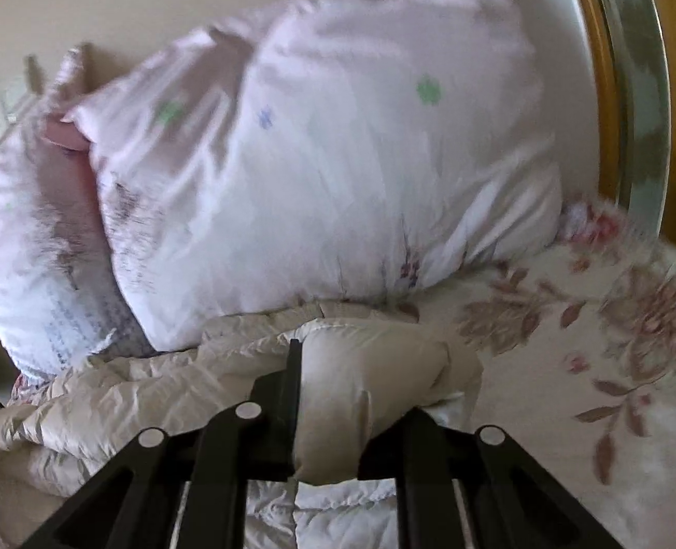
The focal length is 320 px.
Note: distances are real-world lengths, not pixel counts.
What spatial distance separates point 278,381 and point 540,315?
253 millimetres

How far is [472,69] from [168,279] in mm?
329

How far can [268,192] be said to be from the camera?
24.2 cm

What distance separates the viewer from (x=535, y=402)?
18.8 centimetres

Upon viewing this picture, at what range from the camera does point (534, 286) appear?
272mm

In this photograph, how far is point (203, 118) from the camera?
24.7 centimetres

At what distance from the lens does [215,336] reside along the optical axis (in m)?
0.279

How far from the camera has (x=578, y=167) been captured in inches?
12.58

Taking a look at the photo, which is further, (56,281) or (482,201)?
(56,281)

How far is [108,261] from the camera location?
32.2 centimetres

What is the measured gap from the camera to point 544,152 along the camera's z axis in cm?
25.4

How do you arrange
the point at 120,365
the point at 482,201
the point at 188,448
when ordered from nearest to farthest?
the point at 188,448 < the point at 482,201 < the point at 120,365

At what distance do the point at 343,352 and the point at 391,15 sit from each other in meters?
0.258

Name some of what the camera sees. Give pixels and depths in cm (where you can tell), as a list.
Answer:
- large pillow (332, 167): 22.7 cm
- smaller pillow (42, 265)

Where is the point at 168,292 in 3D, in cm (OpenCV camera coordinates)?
(-16.7, 1.8, 28.5)

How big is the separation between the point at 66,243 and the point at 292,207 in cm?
30.0

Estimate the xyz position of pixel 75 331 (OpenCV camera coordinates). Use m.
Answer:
(-0.352, 0.079, 0.320)

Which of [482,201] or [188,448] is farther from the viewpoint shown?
[482,201]
